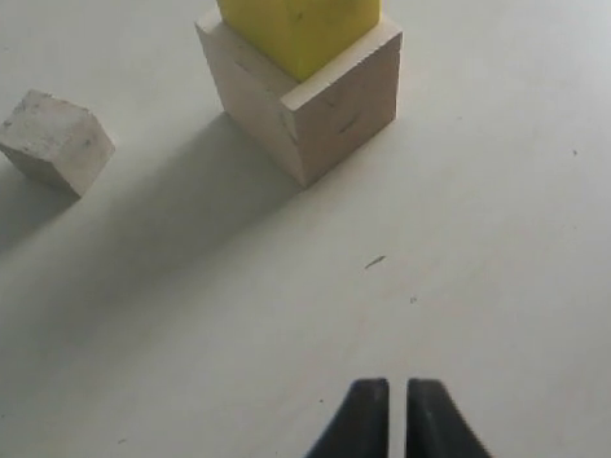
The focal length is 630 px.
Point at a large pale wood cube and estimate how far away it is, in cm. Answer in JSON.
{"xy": [315, 120], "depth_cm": 34.1}
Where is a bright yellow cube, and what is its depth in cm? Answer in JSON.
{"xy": [300, 20], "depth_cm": 29.3}
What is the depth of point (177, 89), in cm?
41.8
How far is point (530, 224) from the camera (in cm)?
39.0
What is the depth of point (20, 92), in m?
0.41
